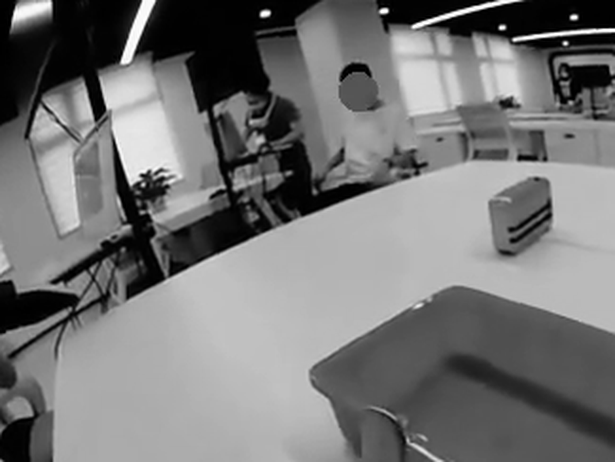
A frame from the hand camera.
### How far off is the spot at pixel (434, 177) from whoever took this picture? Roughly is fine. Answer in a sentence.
From the lens, the spot at pixel (434, 177) is about 3 ft away.

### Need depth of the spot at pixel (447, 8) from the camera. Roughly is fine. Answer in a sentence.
From the lens, the spot at pixel (447, 8) is about 15 ft away.

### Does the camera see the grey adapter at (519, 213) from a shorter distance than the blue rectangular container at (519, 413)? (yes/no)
No.

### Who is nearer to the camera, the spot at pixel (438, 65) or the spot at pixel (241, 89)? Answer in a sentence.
From the camera's viewpoint, the closer of the spot at pixel (438, 65) and the spot at pixel (241, 89) is the spot at pixel (241, 89).

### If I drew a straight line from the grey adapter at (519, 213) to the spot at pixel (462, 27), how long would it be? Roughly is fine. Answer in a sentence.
The spot at pixel (462, 27) lies at a distance from the grey adapter at (519, 213) of about 21 ft.

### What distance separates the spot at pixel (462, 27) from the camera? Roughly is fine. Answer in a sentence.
The range from the camera to the spot at pixel (462, 27) is 18 ft.

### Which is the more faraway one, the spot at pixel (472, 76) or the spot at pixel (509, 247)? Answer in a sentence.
Between the spot at pixel (472, 76) and the spot at pixel (509, 247), the more distant from the lens is the spot at pixel (472, 76).

